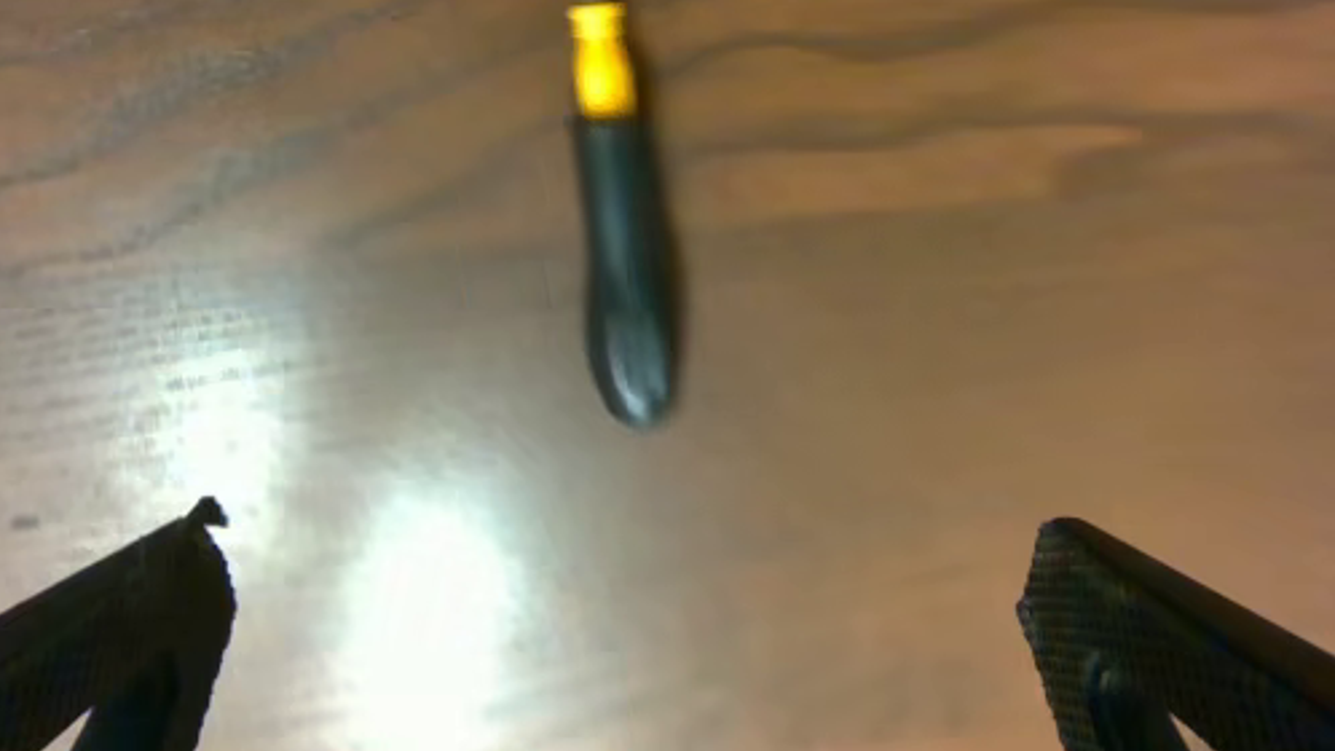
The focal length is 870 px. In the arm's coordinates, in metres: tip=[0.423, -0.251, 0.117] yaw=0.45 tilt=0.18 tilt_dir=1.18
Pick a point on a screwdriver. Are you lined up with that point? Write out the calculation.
Screwdriver: at (631, 248)
Spot straight below the gripper: (553, 260)
Gap right in the image ~ 0.016 m
Gap up in the image ~ 0.006 m
Image right, in the arm's axes = (cos(yaw), sin(yaw)) = (cos(0.45), sin(0.45)) = (0.900, 0.435)
Image up, in the arm's axes = (-sin(yaw), cos(yaw)) = (-0.435, 0.900)
Move = gap right * image right + gap up * image up = 0.016 * (0.900, 0.435) + 0.006 * (-0.435, 0.900) = (0.012, 0.012) m
Goal = tip + move = (0.423, -0.251) + (0.012, 0.012) = (0.435, -0.239) m
Length of the move = sqrt(0.012**2 + 0.012**2) = 0.017 m
Lined up (within 0.02 m)? 0.017 < 0.02, so yes
